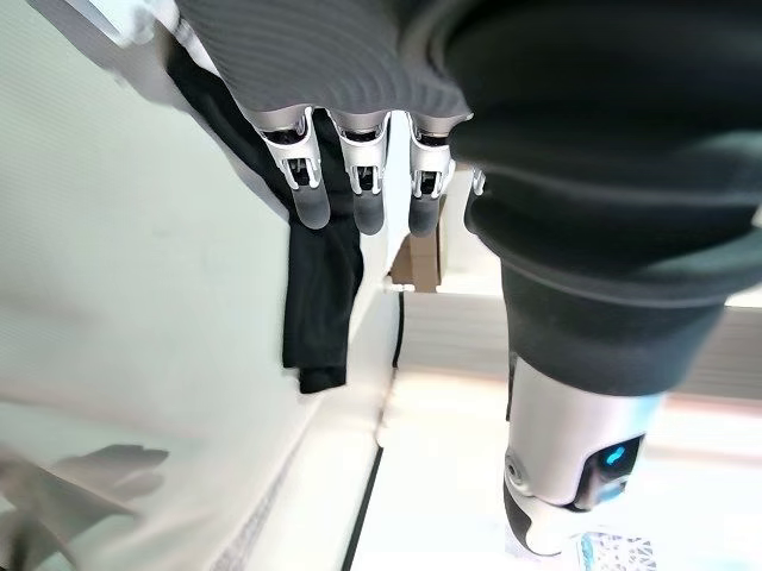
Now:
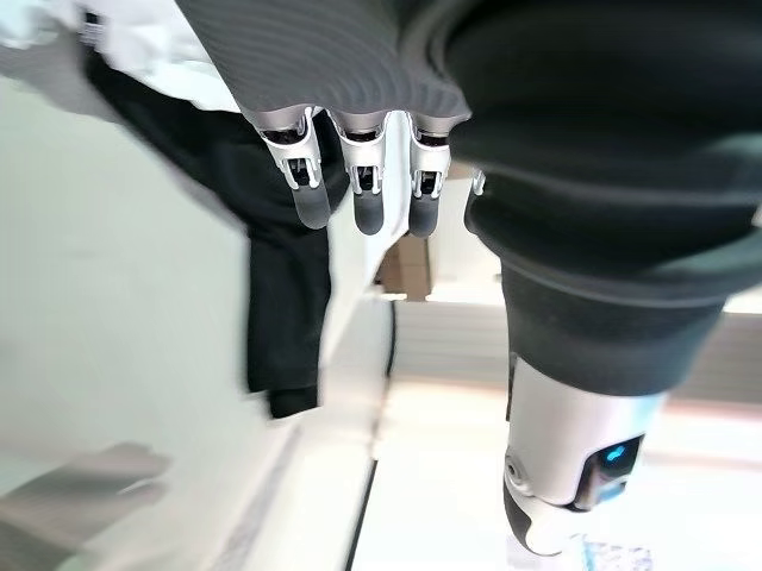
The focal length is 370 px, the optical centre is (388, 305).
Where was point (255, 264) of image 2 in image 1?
[295, 249]
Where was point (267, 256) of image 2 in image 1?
[307, 242]
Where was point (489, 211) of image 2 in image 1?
on the gripper
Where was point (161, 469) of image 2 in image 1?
[211, 434]
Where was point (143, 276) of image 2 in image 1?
[206, 256]
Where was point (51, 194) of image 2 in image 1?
[137, 179]
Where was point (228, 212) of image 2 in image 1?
[275, 200]
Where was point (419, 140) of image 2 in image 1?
on the gripper
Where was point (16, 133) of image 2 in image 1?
[111, 123]
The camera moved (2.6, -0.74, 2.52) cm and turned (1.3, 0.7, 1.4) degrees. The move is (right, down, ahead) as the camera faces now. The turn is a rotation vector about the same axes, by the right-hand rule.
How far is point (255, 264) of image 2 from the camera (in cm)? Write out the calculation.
Match in image 1: (295, 249)
Lens distortion: small
Corrected for the turn = (295, 249) rotated by (-1.3, -0.7, -1.4) degrees = (289, 260)
Parallax in x = 289 - 255 = 34 px
Pixels from centre = 289 - 388 = -99 px
Depth = (focal length * move right - pixels from centre * move ahead) / parallax = (370 * 2.6 - (-99) * 2.52) / 34 = (962 - (-249.48)) / 34 = 1211.48 / 34 = 35.6 cm
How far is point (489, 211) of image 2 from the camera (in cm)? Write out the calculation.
Match in image 1: it moves with the camera, so can't triangulate
Estimated depth: about 6.2 cm
